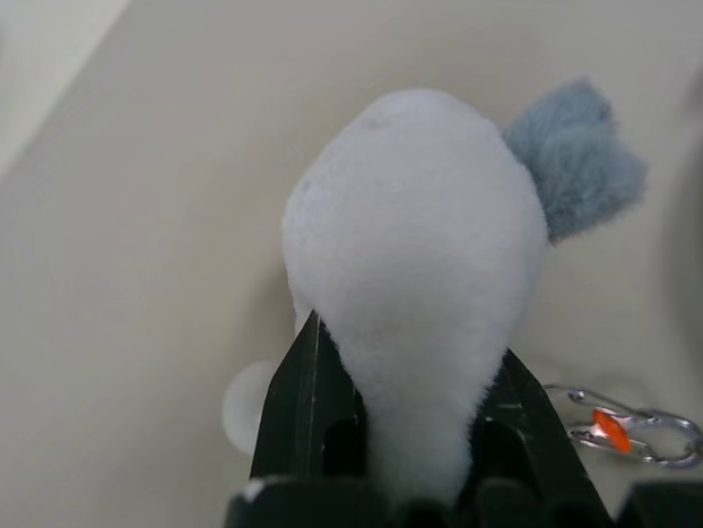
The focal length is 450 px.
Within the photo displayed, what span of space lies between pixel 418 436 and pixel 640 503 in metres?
0.027

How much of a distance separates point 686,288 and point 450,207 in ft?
0.272

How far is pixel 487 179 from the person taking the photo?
7.0cm

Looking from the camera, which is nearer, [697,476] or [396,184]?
[396,184]

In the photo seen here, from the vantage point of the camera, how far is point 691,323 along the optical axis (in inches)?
4.20

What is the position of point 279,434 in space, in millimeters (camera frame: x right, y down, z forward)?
(-10, 23, 60)

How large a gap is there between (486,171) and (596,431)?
0.076m

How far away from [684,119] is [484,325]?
107 millimetres

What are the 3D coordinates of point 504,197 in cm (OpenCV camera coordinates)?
(2.4, -1.0, 6.9)

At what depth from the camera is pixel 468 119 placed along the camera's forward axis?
0.076 m

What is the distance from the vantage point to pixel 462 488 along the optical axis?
0.203 feet

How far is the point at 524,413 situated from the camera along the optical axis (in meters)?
0.062

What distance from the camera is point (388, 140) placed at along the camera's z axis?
0.073 meters

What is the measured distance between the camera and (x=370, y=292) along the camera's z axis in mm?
64

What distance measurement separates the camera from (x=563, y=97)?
0.257 feet

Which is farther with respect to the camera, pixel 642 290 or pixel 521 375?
pixel 642 290

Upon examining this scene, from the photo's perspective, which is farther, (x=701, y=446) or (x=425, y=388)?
(x=701, y=446)

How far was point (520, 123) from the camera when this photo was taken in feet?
0.262

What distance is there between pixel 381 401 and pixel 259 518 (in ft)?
0.072

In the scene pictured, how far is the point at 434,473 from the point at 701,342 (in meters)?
0.085

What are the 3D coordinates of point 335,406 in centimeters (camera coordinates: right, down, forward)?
(-0.2, 1.9, 6.1)
